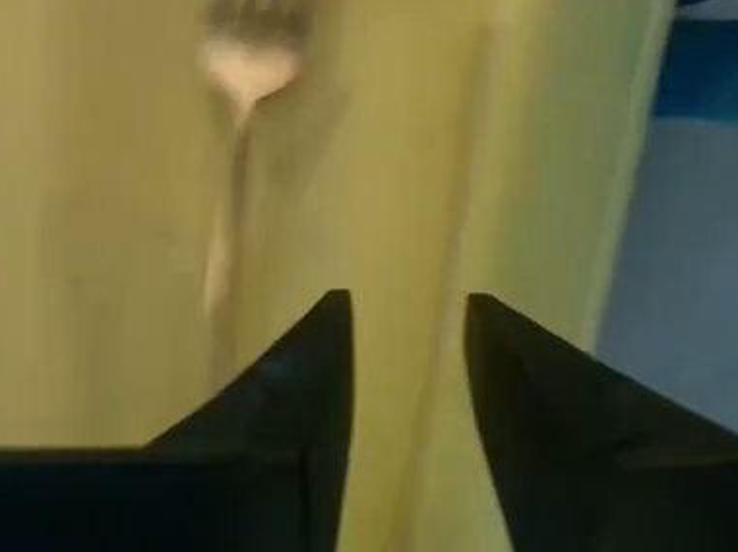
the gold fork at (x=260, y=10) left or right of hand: Left.
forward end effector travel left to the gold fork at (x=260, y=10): 0.087 metres.
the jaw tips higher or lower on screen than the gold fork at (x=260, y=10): Lower.
